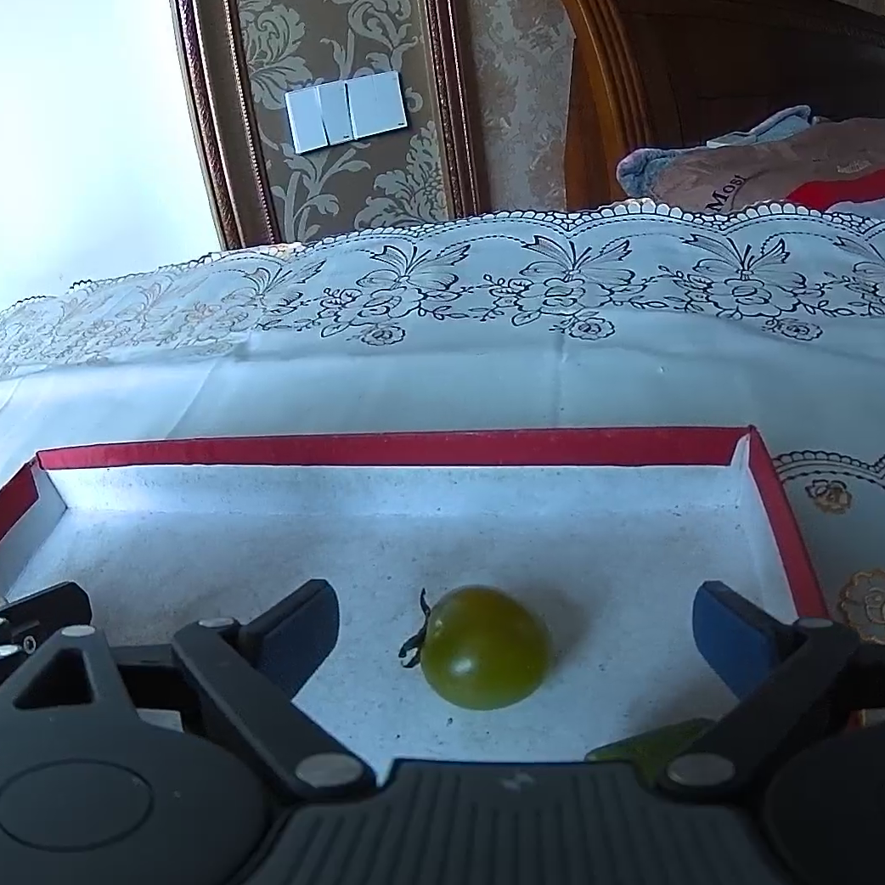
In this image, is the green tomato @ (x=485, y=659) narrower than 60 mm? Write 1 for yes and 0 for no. 1
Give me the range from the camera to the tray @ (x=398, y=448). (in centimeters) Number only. 22.1
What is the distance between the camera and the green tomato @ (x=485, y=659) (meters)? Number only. 0.150
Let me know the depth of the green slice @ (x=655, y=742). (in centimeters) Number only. 12.1
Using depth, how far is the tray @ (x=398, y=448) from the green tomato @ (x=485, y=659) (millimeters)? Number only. 94
